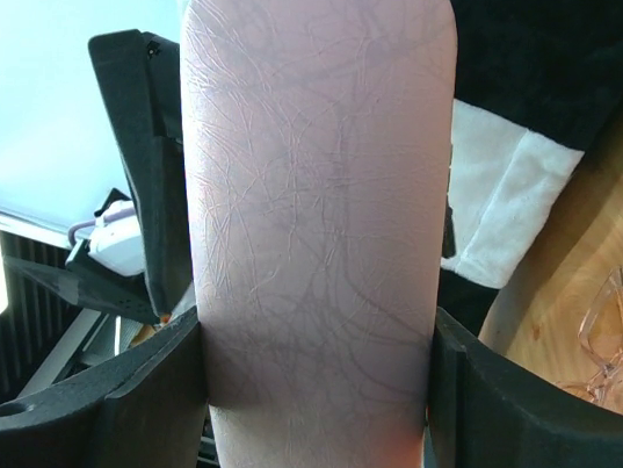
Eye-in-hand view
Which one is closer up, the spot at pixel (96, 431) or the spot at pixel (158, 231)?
spot at pixel (96, 431)

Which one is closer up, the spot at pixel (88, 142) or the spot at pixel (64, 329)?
spot at pixel (88, 142)

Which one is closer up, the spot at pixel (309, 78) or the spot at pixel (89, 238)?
spot at pixel (309, 78)

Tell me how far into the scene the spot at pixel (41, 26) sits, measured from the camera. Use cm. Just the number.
79.1

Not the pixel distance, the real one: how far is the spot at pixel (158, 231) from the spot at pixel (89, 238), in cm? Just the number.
35.6

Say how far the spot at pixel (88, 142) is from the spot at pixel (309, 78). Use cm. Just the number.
89.5

